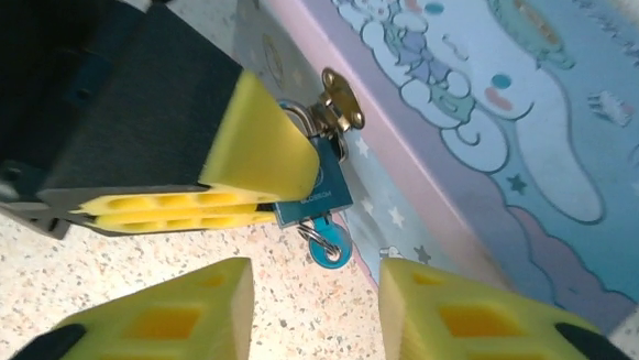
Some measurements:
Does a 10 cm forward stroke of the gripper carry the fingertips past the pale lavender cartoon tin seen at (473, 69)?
Yes
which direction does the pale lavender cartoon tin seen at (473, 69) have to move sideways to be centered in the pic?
left
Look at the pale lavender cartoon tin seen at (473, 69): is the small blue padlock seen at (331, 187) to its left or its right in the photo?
left
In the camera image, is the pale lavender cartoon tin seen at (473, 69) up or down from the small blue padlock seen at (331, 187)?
up
